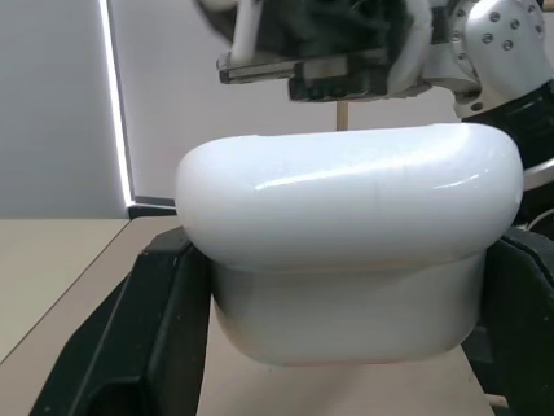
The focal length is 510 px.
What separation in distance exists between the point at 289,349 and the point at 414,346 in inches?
0.90

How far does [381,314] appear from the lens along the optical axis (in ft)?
0.294

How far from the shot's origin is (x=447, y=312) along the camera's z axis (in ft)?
0.292

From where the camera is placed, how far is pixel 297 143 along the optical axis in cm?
8.2

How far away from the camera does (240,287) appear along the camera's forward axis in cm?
9.1

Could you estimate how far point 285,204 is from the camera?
0.246 feet

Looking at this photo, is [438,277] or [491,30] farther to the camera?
[491,30]

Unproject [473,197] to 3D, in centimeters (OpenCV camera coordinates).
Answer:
(2.9, -0.1, 7.3)

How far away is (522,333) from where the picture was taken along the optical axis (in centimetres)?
7.6

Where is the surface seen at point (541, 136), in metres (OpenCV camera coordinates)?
(0.156, -0.042, 0.295)

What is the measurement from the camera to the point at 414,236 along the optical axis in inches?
2.96

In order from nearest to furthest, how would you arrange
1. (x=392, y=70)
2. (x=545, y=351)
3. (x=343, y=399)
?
(x=545, y=351)
(x=392, y=70)
(x=343, y=399)

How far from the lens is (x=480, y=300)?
0.093 m

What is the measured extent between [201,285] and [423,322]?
0.040 m

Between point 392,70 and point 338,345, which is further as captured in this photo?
point 392,70

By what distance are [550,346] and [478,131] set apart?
34 millimetres

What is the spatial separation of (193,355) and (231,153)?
0.032 metres

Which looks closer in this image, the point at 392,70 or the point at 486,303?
the point at 486,303

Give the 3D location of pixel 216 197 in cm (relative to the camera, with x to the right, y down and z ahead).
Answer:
(-0.9, -0.2, 7.7)

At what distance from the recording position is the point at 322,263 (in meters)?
0.080

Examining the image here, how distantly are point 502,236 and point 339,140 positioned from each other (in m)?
0.033

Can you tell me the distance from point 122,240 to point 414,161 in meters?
0.624

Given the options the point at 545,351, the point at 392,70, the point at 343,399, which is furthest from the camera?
the point at 343,399
